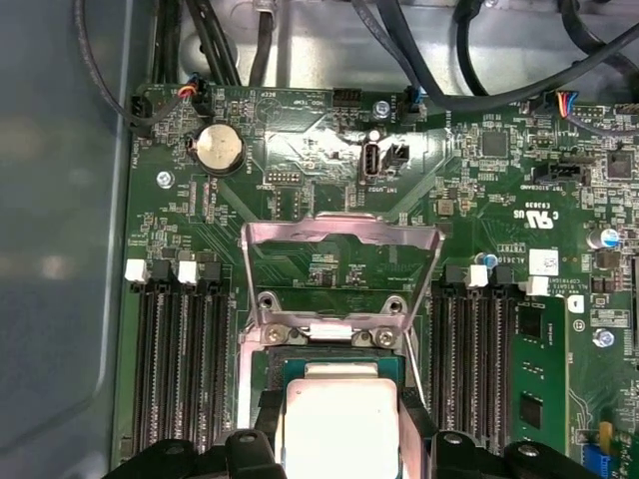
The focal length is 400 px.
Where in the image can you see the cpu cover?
(344, 227)

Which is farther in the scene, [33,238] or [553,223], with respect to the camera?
[553,223]

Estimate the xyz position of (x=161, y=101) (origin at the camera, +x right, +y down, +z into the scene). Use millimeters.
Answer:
(-69, -63, 175)

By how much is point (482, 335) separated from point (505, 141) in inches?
3.44

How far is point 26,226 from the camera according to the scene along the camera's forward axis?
0.376 feet

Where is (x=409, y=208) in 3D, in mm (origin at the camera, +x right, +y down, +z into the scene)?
(41, -16, 175)

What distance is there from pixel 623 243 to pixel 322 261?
13.6 centimetres

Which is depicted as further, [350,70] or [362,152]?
[350,70]

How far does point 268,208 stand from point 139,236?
0.187ft

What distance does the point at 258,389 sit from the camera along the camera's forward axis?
166 millimetres

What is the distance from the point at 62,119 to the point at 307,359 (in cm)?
12.0

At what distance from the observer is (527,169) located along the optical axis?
17.8 centimetres

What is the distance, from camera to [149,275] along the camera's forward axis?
0.159 m

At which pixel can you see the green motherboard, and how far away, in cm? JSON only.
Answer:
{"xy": [301, 161], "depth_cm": 17.5}

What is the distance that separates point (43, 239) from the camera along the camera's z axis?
0.401 ft

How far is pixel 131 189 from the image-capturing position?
0.566 feet

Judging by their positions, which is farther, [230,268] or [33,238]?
[230,268]

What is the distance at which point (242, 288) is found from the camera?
17.0 cm

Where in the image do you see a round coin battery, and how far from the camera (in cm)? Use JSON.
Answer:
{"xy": [218, 149], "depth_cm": 16.8}

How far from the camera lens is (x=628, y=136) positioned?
167 mm
